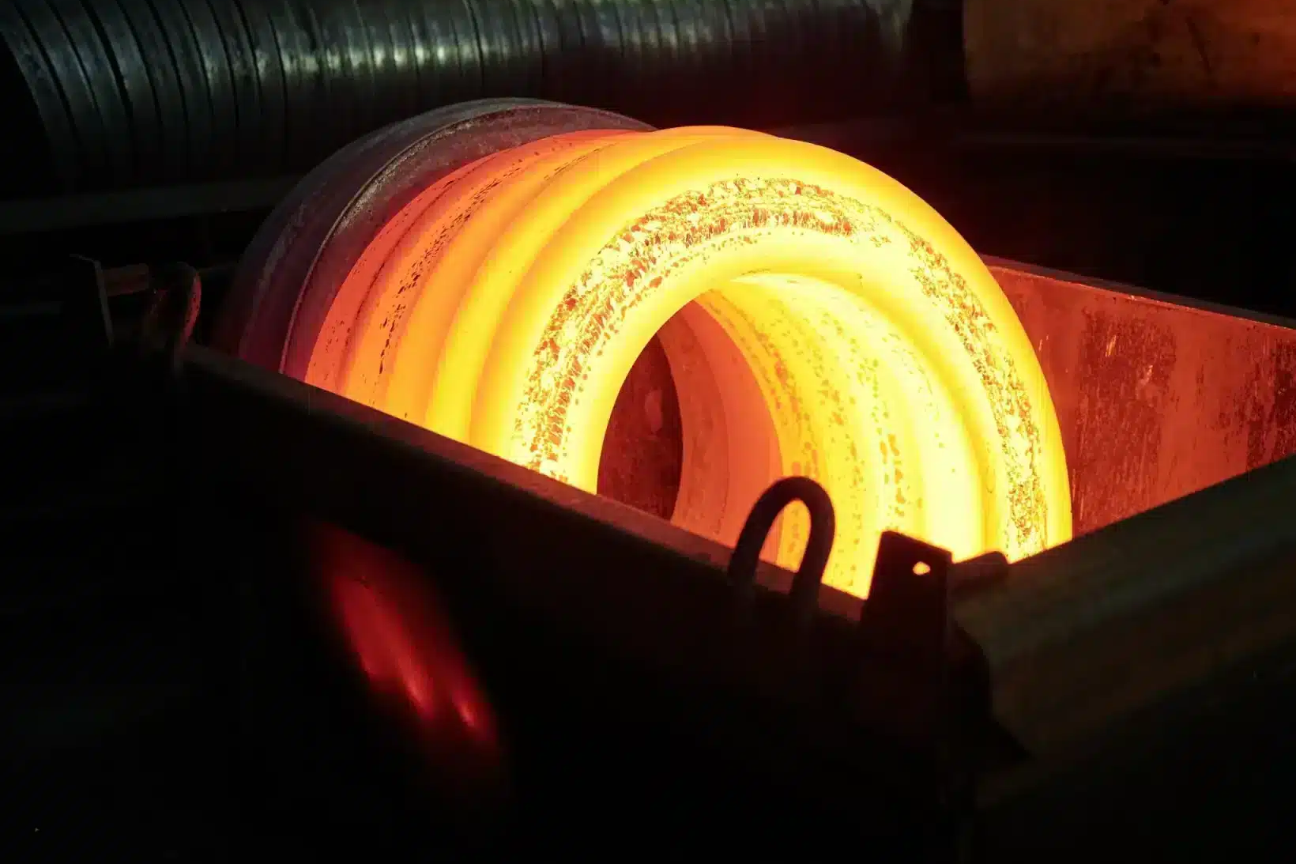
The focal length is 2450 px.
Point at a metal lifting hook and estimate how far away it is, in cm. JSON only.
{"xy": [813, 548], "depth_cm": 206.4}
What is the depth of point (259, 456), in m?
2.568
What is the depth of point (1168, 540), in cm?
216.7
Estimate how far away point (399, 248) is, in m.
2.922
